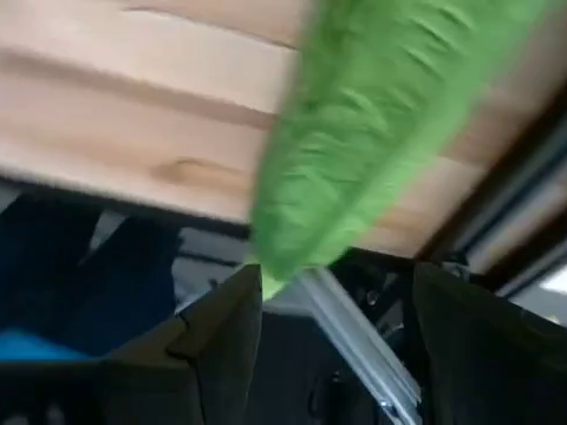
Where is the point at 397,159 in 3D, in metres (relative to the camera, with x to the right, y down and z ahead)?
(0.062, -0.029, 0.204)

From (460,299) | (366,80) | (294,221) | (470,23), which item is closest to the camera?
(460,299)

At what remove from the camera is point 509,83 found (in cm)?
16.7

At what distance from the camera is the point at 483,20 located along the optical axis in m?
0.144

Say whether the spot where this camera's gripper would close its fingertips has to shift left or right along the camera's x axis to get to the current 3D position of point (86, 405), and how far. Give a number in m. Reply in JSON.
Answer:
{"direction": "left", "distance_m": 0.036}

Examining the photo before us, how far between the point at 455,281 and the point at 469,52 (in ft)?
0.377

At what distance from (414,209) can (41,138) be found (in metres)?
0.232

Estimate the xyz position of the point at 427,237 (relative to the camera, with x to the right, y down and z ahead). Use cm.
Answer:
(10.2, 1.8, 26.4)

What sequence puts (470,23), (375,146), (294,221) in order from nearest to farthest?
(470,23) < (375,146) < (294,221)

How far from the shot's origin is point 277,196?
23.8 centimetres

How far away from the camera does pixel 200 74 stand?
18.6 cm

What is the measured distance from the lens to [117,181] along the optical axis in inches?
10.22

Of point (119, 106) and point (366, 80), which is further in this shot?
point (119, 106)

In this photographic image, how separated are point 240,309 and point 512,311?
2.11 inches

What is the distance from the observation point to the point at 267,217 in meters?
0.253

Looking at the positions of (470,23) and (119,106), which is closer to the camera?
(470,23)

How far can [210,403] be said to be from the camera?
0.211 ft

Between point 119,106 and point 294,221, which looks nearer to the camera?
point 119,106

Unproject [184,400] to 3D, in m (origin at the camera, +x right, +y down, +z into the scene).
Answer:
(-0.014, 0.026, 0.054)

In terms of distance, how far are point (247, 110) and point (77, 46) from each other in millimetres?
83

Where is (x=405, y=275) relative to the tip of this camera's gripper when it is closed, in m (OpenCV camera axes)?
(0.076, 0.030, 0.177)

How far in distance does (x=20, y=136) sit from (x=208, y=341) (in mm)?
234

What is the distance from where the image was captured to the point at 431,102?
0.579ft

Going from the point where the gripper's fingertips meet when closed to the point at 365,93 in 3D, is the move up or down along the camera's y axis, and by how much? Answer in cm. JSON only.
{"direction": "up", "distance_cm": 7.4}

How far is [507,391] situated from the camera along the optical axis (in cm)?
6.2

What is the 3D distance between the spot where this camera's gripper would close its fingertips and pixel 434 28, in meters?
0.110
